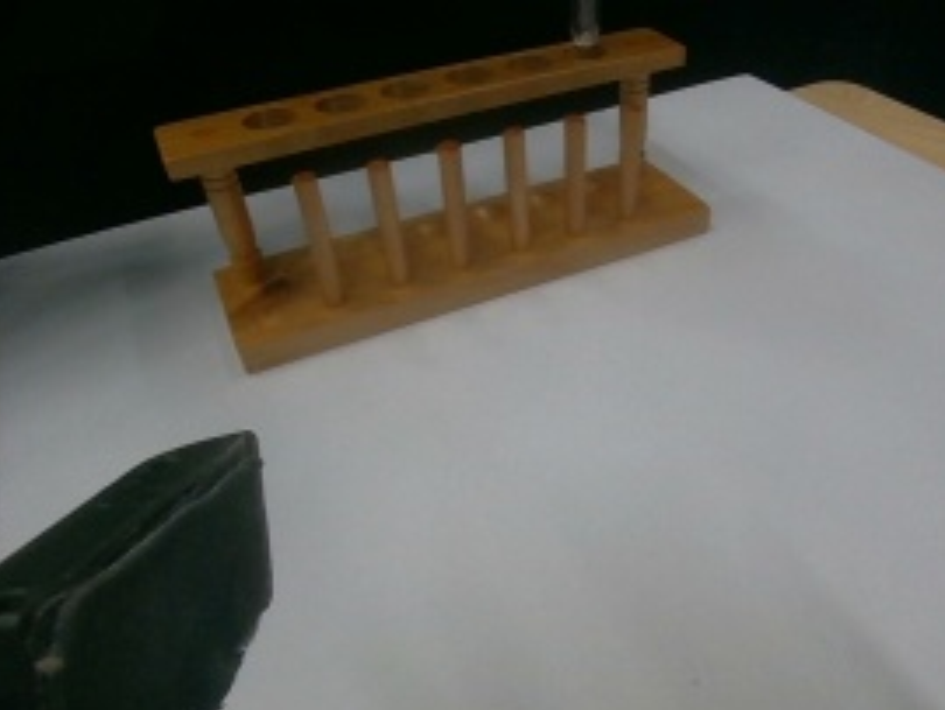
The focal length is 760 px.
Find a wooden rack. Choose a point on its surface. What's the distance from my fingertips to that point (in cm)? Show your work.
Where the fingertips would meet: at (618, 463), depth ≈ 11.2 cm
Wooden rack: at (320, 295), depth ≈ 34.3 cm
Forward = object depth - fingertip depth = 34.3 - 11.2 = 23.1 cm
Right of the fingertips ≈ -11.6 cm
Down from the fingertips ≈ -6.2 cm
Total distance = sqrt(forward^2 + right^2 + down^2) = sqrt(23.1^2 + (-11.6)^2 + (-6.2)^2) = 26.6 cm
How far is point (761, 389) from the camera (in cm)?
31.0
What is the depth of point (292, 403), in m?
0.313
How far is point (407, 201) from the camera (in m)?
0.433
